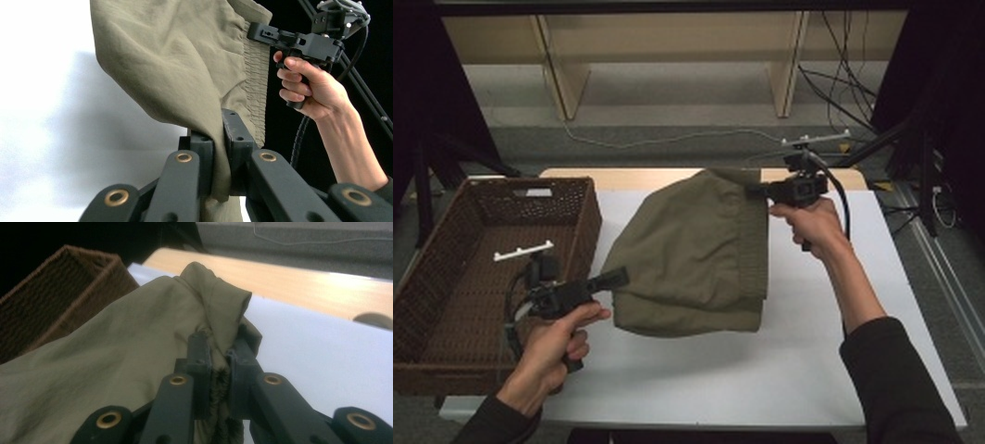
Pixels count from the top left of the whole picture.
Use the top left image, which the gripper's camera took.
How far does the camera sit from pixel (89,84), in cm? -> around 26.4 centimetres
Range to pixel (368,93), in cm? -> around 96.1 centimetres
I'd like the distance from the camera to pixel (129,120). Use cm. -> around 28.6 centimetres
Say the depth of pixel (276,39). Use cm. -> around 28.9 centimetres
